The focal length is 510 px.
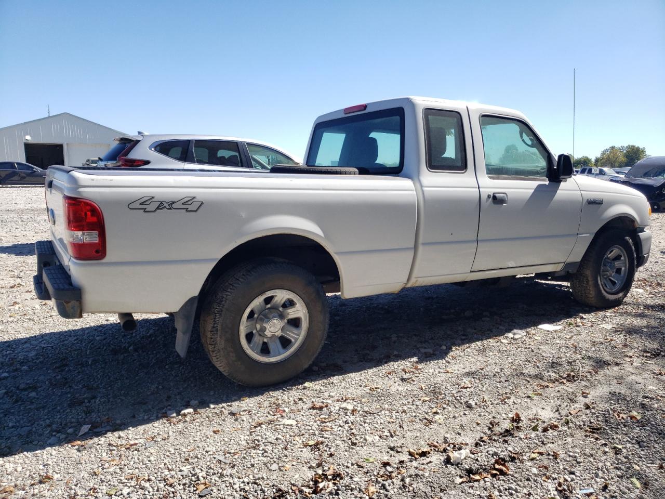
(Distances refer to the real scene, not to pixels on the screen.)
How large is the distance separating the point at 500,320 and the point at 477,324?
1.06 feet

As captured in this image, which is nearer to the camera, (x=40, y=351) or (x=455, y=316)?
(x=40, y=351)

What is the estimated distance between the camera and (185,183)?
323cm

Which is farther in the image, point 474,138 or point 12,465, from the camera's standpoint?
point 474,138

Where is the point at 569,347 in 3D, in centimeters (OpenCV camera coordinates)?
(212, 87, 452)

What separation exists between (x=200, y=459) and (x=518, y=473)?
170cm

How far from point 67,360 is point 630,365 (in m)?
4.59

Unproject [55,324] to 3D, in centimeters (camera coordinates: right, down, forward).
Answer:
(-279, 75, 511)

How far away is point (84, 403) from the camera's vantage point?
345cm

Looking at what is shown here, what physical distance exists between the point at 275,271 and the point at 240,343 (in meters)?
0.55

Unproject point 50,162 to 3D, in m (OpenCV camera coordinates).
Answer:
(-23.46, -7.23, 42.09)

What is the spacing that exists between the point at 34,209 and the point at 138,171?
566 inches

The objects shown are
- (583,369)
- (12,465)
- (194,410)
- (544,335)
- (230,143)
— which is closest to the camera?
(12,465)

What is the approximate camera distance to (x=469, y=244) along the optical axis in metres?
4.48

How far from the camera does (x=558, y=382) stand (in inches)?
150

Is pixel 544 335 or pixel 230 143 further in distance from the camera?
pixel 230 143

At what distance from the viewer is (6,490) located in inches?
98.7

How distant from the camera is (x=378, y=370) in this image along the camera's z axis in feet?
13.3

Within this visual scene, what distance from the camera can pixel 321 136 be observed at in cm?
548

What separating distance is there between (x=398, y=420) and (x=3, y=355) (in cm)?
335

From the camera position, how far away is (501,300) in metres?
6.24

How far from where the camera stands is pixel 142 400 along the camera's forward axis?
11.6 ft

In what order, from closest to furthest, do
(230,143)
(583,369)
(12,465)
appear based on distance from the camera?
(12,465)
(583,369)
(230,143)
